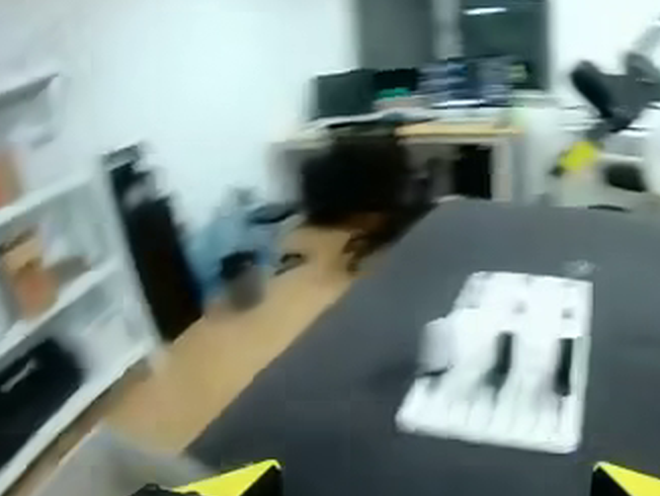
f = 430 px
Give me the depth of the surface at (223, 444). Give it in feet.
1.2 feet
Give the depth of the surface at (456, 21) relative to the camera. Give it in feet.
9.4 feet
What's the distance between the surface at (385, 142) and the surface at (523, 387)? Give it in feet.
6.1 feet
How far from the camera would you say the surface at (385, 142) is? Give it in feet.
6.9 feet
Quick one: depth of the surface at (523, 387)? Give it in feet.
1.1 feet
